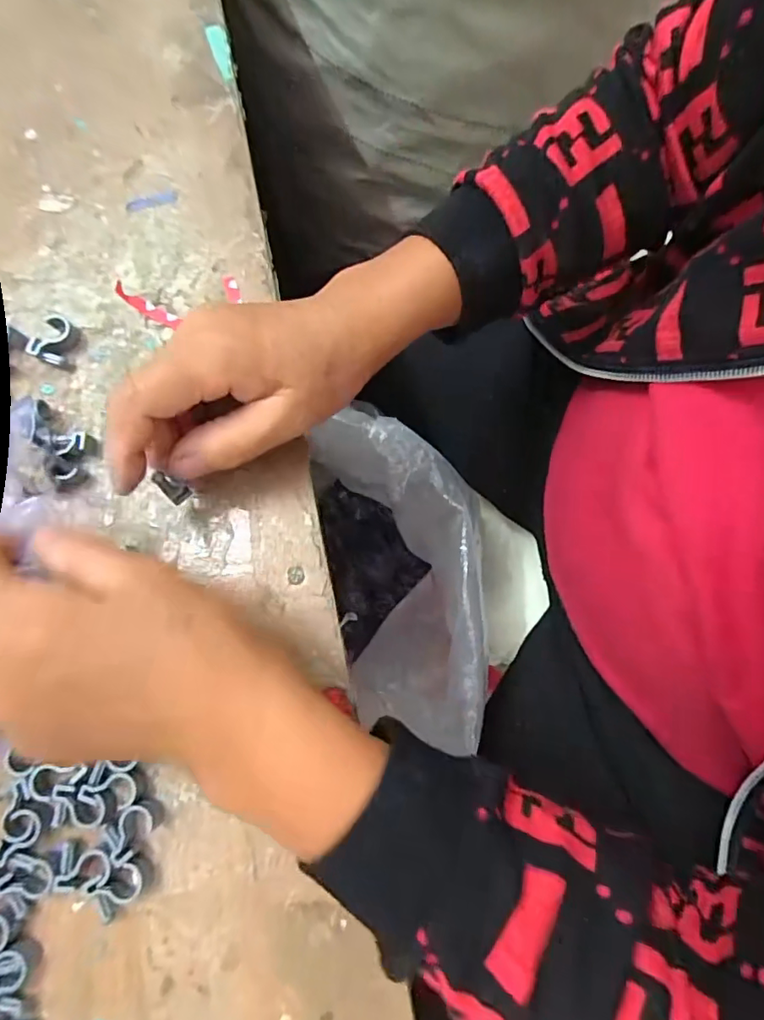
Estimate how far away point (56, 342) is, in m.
0.267
